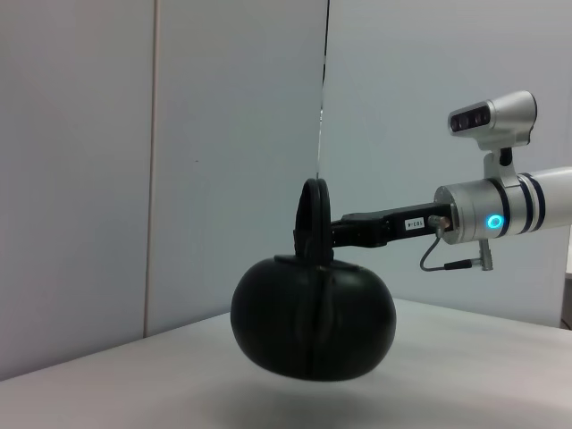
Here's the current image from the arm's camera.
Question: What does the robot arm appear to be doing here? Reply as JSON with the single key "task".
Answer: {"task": "holding a rounded black object by its handle above a white surface"}

Question: How far away does the pale panelled wall near (223, 134) sit from the point where this was shot? Use centimeters. Number only.
Answer: 72.6

Question: Hey, which is nearer the camera, the surface at (39, 193) or the teapot near (314, 317)?
Answer: teapot near (314, 317)

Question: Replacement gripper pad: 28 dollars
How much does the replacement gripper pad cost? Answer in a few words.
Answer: 28 dollars

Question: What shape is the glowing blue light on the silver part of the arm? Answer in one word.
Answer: Ring

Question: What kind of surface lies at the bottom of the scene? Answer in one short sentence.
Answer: It is a plain white tabletop.

Question: I'm wondering how far the teapot near (314, 317) is from the pale panelled wall near (223, 134). Use centimeters. Number only.
Answer: 40.4

